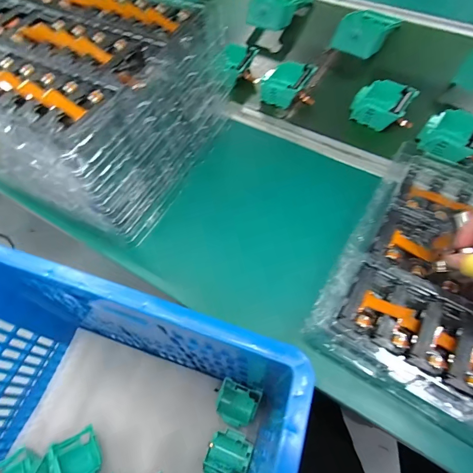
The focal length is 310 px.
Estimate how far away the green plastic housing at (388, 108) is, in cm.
51.3
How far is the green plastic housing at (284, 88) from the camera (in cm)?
54.4
